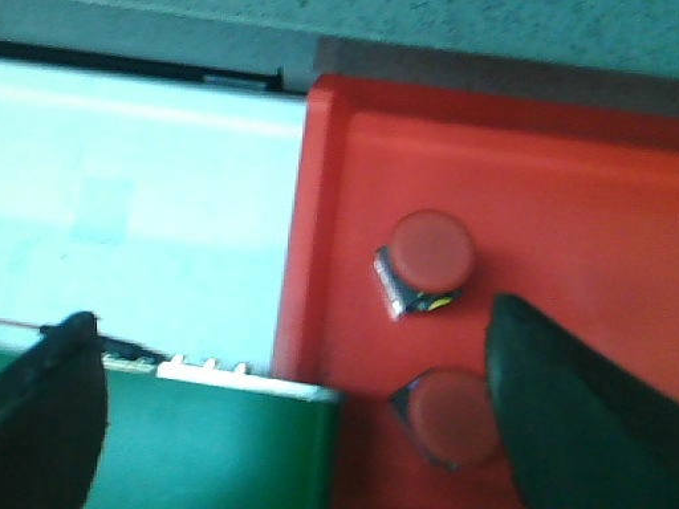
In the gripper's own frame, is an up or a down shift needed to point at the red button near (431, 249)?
down
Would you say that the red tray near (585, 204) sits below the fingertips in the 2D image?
no
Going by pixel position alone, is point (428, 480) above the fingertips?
no
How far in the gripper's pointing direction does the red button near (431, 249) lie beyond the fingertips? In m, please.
0.153 meters
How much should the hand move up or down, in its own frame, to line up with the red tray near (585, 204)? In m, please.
0.071 meters down
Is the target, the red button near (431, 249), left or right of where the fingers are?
right
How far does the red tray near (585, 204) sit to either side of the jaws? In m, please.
0.164 meters right
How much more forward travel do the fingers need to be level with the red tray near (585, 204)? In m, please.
0.233 meters
